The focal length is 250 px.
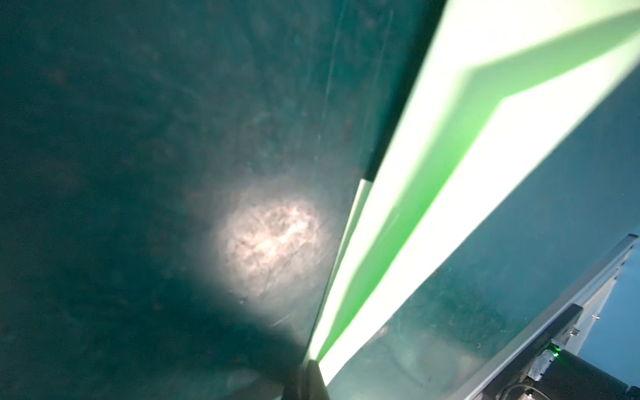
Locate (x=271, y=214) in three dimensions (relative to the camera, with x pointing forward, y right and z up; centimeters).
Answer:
(6.8, -1.3, -0.4)

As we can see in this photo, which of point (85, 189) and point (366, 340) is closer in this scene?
point (85, 189)

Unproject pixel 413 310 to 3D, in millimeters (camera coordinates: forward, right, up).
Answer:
(126, 46, -52)

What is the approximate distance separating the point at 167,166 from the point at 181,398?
0.064 m

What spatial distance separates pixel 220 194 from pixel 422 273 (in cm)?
9.8

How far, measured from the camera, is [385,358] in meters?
0.126

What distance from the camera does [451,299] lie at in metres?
0.145

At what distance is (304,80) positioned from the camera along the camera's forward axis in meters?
0.062

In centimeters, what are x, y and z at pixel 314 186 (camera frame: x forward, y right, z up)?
(7.3, -0.2, 0.3)

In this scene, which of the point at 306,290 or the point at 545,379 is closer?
the point at 306,290

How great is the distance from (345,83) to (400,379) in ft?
0.500

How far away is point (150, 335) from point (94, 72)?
55 mm

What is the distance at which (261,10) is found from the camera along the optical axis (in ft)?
0.172

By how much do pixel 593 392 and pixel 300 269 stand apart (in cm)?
35.5

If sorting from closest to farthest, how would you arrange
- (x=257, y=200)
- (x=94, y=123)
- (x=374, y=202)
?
(x=94, y=123)
(x=257, y=200)
(x=374, y=202)

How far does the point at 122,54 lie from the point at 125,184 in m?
0.022

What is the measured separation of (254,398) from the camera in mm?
85

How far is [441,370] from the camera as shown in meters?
0.175

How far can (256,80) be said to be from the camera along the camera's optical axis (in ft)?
0.183

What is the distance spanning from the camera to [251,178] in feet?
0.203

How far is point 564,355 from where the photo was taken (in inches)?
11.10

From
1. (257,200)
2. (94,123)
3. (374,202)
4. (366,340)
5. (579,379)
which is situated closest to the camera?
(94,123)

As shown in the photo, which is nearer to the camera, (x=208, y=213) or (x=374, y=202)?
(x=208, y=213)
